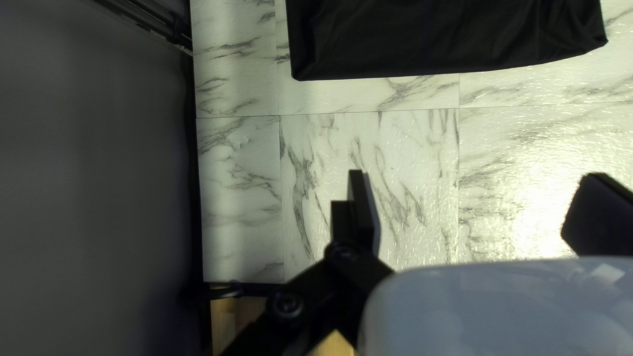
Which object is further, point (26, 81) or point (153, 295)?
point (153, 295)

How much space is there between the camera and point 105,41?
0.47 m

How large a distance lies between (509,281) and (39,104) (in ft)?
1.55

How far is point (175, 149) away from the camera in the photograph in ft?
2.08

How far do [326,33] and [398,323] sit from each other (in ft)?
1.99

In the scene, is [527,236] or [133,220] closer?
[133,220]

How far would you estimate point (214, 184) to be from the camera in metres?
0.66

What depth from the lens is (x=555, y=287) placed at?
7.1 cm

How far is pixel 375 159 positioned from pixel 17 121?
0.48 metres

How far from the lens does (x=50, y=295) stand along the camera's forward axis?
1.311 ft

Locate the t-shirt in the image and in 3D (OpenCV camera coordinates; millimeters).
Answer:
(435,33), at (192, -251, 583)

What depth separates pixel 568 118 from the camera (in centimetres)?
56.9

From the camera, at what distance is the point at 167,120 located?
0.61 metres

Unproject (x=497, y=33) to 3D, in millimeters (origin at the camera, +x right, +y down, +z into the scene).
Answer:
(286, -244, 566)

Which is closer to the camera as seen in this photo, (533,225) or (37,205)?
(37,205)

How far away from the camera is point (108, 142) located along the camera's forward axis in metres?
0.48

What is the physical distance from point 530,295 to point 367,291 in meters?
0.04

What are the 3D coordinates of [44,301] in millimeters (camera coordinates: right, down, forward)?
(-302, 126, 392)
